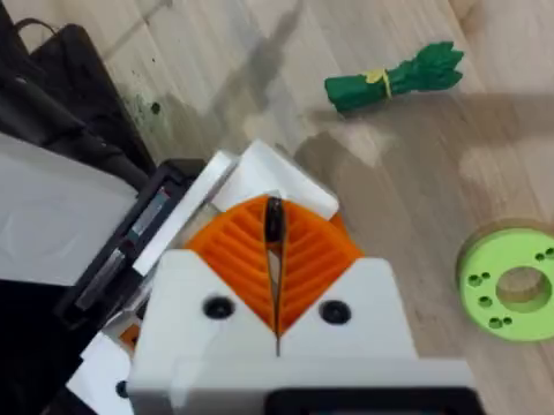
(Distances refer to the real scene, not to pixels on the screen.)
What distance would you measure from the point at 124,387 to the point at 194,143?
23.0 centimetres

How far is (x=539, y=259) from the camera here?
32.4 centimetres

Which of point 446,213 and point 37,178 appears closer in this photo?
point 37,178

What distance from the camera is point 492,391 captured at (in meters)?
0.372

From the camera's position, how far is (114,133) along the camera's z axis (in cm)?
39.0

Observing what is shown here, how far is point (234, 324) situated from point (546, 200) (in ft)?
1.019

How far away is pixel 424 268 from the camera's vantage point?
1.195 feet

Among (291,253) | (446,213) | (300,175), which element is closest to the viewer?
(291,253)

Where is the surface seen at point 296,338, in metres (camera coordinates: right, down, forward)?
(0.005, 0.034, 0.109)

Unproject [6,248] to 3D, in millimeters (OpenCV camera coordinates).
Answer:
(-113, 17, 174)

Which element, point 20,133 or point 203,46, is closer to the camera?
point 20,133

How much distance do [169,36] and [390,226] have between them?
260mm

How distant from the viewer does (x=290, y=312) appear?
0.402 ft

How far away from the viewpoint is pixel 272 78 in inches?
14.29

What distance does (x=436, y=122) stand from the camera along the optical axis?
1.107ft

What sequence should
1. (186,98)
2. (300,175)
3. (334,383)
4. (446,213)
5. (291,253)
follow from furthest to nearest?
(186,98)
(446,213)
(300,175)
(291,253)
(334,383)

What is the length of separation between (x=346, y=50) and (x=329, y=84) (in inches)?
1.36

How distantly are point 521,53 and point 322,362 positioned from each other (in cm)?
31.1

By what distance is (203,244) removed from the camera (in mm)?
146

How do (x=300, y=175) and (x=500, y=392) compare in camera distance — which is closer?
(x=300, y=175)

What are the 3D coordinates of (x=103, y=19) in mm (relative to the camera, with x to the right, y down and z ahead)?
(-164, -178, 391)

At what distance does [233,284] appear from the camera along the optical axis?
0.132 meters

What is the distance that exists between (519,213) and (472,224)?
35 millimetres
